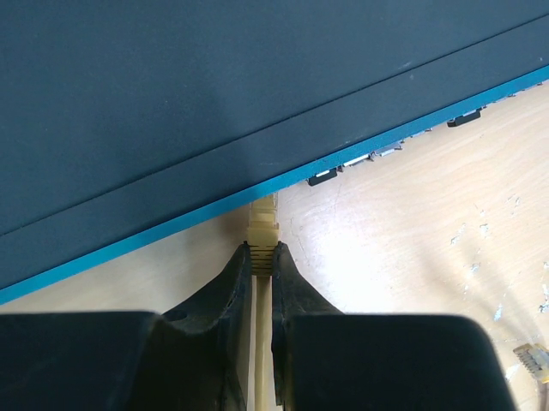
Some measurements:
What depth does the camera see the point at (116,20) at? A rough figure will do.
4 in
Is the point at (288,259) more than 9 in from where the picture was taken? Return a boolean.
false
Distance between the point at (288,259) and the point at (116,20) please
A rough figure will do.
4 in
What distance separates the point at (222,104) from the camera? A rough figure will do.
4 in
